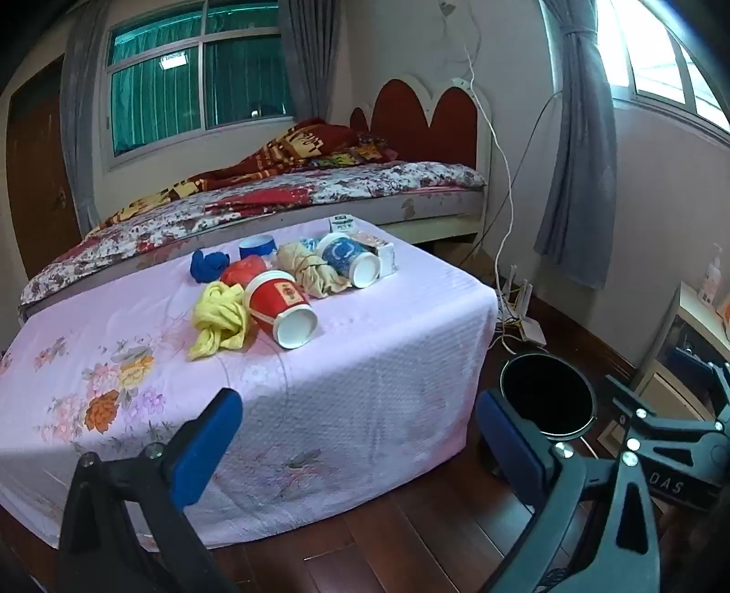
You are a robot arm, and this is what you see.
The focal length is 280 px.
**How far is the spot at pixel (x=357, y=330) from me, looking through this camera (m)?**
0.332

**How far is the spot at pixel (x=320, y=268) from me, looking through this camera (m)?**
0.394

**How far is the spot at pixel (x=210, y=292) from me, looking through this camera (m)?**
0.327

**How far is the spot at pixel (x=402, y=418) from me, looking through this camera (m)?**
0.404

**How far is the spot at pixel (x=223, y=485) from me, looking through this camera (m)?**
0.308

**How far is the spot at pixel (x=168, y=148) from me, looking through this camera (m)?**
1.497

